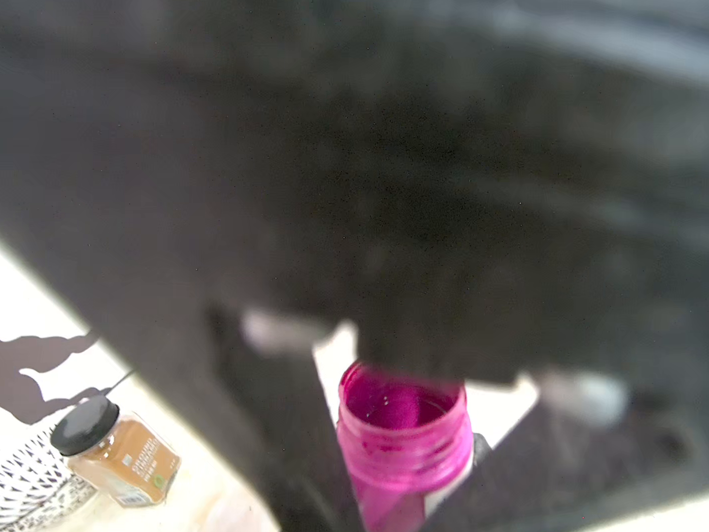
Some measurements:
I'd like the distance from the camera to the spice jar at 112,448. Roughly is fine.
About 28cm.
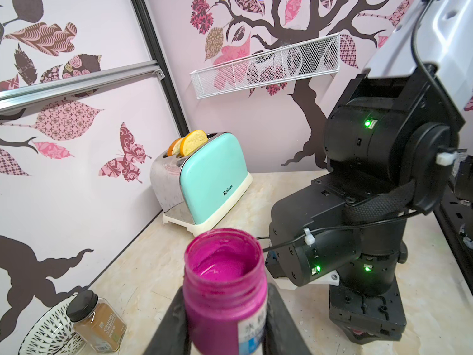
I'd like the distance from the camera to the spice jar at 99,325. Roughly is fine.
About 34cm.
